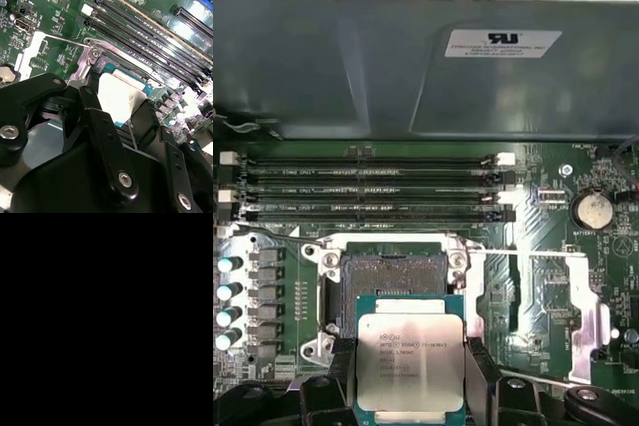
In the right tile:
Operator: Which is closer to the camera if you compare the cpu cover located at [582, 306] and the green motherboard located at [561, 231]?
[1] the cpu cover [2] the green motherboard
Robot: 1
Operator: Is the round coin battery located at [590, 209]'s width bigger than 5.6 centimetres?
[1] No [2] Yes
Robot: 1
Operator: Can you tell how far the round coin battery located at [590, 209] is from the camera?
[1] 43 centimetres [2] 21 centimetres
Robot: 2
